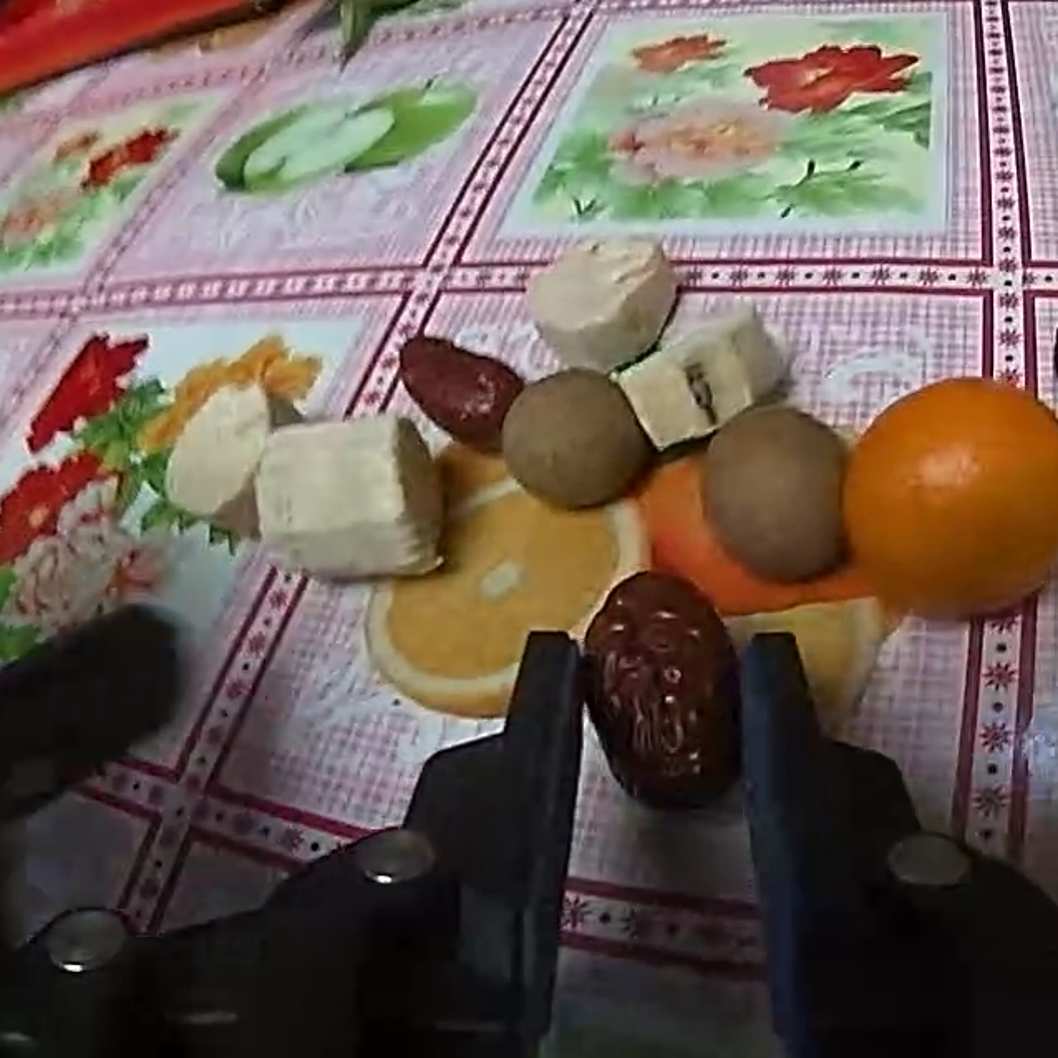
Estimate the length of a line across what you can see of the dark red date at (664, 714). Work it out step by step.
Physical size ≈ 2.9 cm
Edge pixels: (654, 570), (671, 810)
Apparent size = √((671 - 654)² + (810 - 570)²) = 241 px
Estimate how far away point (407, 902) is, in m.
0.069
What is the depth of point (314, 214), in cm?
23.6
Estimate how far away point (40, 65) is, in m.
0.376
